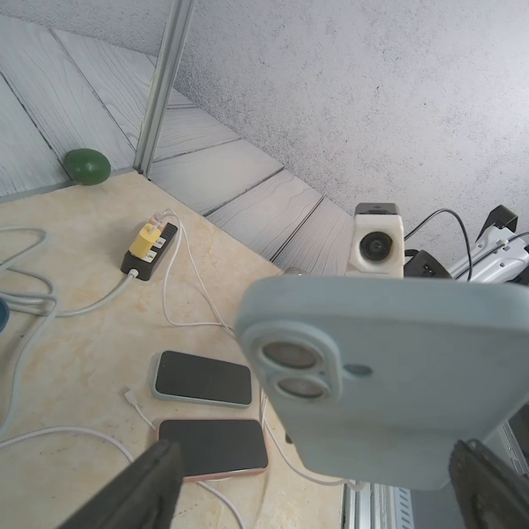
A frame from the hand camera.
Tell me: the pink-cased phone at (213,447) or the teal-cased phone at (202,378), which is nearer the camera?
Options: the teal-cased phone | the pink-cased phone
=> the pink-cased phone
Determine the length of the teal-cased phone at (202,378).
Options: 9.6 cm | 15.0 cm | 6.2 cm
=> 15.0 cm
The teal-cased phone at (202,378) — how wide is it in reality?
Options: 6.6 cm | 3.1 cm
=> 6.6 cm
